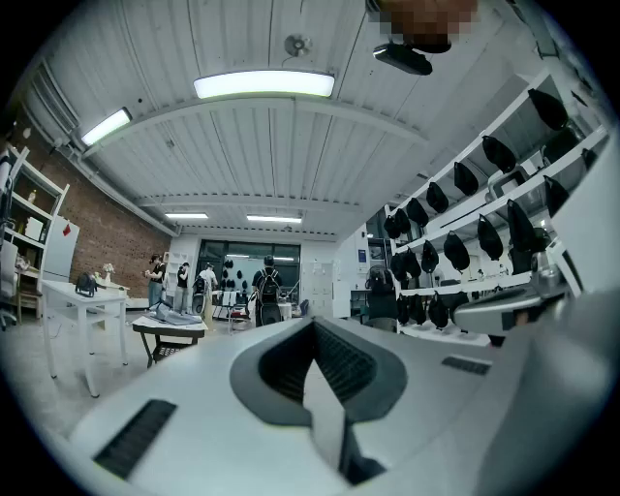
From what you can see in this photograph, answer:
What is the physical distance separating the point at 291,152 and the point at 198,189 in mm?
2051

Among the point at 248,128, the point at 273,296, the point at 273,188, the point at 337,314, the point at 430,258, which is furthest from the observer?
the point at 337,314

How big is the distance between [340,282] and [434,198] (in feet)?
11.507

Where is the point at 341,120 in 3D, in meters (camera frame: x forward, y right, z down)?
(1.342, 0.351, -1.447)

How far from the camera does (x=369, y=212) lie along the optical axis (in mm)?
3030

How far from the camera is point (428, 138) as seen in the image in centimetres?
124.1

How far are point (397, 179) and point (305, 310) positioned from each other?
3402mm

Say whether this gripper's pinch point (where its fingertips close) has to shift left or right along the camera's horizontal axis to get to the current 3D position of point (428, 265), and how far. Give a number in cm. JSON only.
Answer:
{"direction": "right", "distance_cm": 87.8}

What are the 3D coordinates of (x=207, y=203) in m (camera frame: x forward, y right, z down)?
(2.575, -2.113, -0.885)

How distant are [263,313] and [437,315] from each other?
6.870 feet

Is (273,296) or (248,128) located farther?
(273,296)

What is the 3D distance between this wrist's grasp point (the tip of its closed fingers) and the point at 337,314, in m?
4.083

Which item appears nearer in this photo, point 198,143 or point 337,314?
point 198,143

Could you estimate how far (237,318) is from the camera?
2692mm

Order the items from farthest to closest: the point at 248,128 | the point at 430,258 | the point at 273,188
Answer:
the point at 273,188 → the point at 248,128 → the point at 430,258

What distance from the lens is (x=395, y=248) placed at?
4.483 ft

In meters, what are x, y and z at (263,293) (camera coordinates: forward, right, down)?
(2.112, -0.712, 0.705)

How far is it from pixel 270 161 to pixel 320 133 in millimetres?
838

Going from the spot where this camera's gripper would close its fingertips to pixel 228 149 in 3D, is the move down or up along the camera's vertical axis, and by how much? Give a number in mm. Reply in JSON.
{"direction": "up", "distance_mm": 1414}

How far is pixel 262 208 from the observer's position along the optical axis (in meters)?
3.119

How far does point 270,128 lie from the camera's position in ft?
4.722

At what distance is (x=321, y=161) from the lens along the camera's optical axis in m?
1.966

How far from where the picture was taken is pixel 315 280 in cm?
392.2

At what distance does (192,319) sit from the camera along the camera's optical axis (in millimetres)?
1124

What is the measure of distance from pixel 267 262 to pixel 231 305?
6.213 ft

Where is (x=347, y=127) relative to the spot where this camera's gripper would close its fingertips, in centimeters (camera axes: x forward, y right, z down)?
(131.0, 42.5, -147.4)
